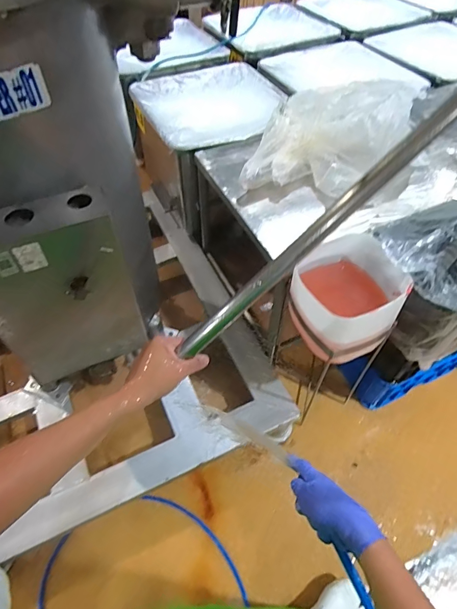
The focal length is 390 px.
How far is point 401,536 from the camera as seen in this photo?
4.446 ft

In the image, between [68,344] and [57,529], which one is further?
[57,529]

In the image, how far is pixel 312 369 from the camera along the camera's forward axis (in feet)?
5.671

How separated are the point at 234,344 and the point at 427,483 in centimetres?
90.0

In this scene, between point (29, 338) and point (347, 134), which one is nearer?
point (29, 338)

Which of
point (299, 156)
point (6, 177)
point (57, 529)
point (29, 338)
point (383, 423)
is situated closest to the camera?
point (6, 177)

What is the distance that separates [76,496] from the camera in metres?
1.250

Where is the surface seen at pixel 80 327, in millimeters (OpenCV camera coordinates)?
(-385, 59, 1004)

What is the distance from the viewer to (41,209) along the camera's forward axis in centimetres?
79.2

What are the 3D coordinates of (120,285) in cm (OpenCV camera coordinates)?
(-27.7, -4.8, 98.6)

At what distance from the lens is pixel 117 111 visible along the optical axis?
91.2 cm

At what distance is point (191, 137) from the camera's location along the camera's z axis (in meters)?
1.653

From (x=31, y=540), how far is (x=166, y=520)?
0.435 meters

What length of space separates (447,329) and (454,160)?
758 mm

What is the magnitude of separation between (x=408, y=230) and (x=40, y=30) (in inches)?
41.06

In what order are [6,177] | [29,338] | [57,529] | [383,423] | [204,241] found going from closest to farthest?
[6,177] → [29,338] → [57,529] → [383,423] → [204,241]

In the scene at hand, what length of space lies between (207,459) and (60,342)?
667 millimetres

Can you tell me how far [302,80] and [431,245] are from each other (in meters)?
1.297

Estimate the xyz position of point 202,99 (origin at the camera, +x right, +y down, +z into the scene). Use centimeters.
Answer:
(-12.9, -102.5, 192.8)

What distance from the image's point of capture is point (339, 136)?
1.338 metres

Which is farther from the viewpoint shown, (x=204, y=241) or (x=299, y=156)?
(x=204, y=241)

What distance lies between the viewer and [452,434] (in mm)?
1578

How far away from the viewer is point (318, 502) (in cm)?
45.2
